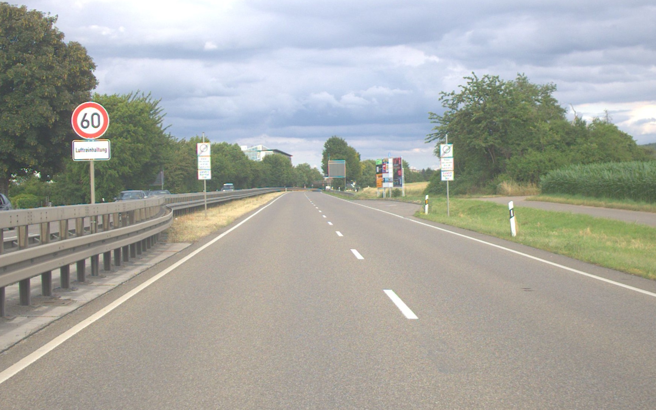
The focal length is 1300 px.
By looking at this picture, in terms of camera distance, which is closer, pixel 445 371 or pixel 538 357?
pixel 445 371

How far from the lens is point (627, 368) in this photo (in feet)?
35.0

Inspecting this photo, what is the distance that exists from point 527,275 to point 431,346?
9621 mm

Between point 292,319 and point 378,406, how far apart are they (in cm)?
562

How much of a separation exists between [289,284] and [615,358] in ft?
29.2

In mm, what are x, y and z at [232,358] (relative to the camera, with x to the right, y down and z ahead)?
(-834, 1326, 11258)

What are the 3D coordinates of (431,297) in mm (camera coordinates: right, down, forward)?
(1394, 1237, 17550)

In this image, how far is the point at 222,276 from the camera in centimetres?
2102

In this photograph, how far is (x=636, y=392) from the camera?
372 inches

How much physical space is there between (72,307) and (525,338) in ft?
19.2

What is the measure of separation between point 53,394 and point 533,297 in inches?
366

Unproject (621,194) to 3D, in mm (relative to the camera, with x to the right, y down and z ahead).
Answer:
(14097, -505, 62363)

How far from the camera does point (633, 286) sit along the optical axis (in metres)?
19.1

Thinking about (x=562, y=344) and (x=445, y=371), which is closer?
(x=445, y=371)

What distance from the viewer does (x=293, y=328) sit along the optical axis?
13571 mm

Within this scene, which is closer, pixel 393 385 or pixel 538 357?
pixel 393 385

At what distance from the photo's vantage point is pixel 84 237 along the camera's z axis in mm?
19497

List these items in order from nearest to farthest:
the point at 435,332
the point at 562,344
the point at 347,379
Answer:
the point at 347,379 → the point at 562,344 → the point at 435,332

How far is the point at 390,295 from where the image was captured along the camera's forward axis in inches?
698

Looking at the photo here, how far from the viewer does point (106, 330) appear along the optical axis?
13387 millimetres

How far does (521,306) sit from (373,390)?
6931mm

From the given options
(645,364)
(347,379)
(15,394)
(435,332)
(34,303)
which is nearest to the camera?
(15,394)

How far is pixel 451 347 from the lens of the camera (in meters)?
12.1
